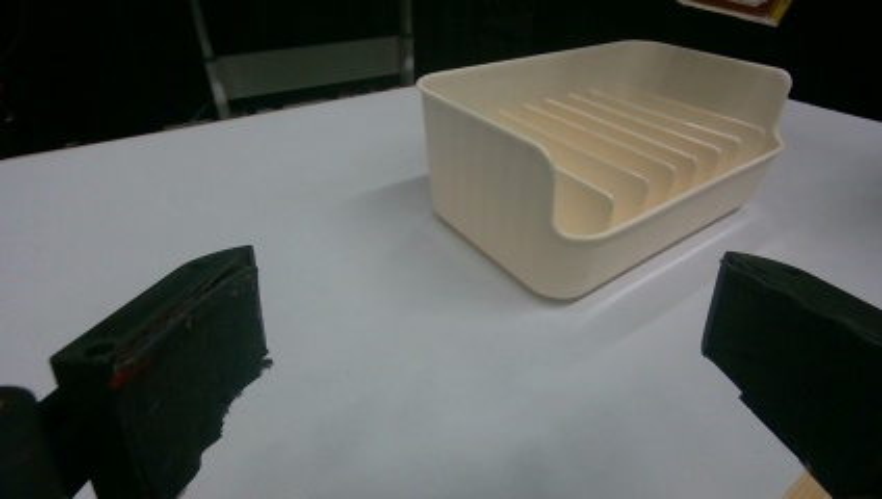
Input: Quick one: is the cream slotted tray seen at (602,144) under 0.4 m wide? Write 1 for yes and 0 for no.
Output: 1
